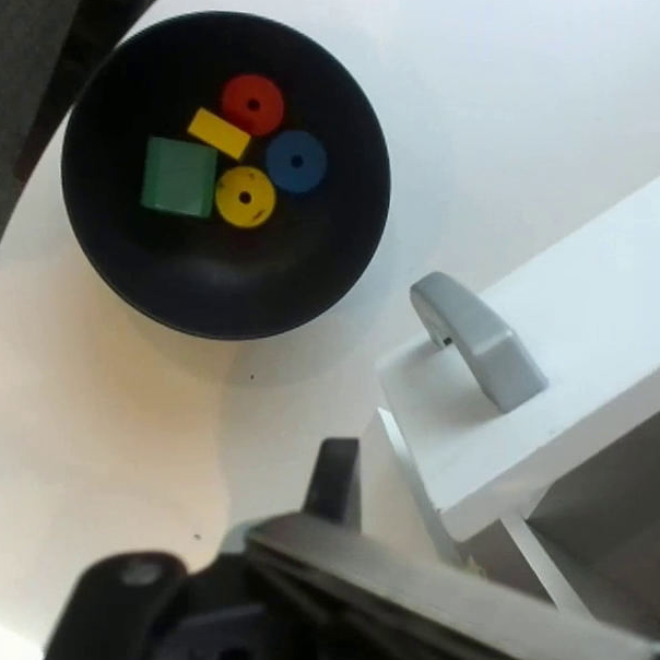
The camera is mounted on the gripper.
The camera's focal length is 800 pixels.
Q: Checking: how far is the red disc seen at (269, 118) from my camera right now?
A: The z-distance from the camera to the red disc seen at (269, 118) is 46.4 centimeters.
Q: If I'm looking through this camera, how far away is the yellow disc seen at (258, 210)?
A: The photo places the yellow disc seen at (258, 210) at a depth of 47.6 centimeters.
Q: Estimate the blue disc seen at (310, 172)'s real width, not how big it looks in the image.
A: The blue disc seen at (310, 172) has a width of 3.6 centimeters.
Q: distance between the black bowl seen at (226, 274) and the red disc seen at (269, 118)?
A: From the black bowl to the red disc seen at (269, 118) it is 9.4 centimeters.
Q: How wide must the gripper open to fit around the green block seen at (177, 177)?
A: The green block seen at (177, 177) has a width of 3.8 centimeters.
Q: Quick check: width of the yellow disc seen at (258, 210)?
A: From the image, the width of the yellow disc seen at (258, 210) is estimated at 3.5 centimeters.
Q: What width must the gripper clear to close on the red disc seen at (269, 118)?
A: The breadth of the red disc seen at (269, 118) is about 3.6 centimeters.
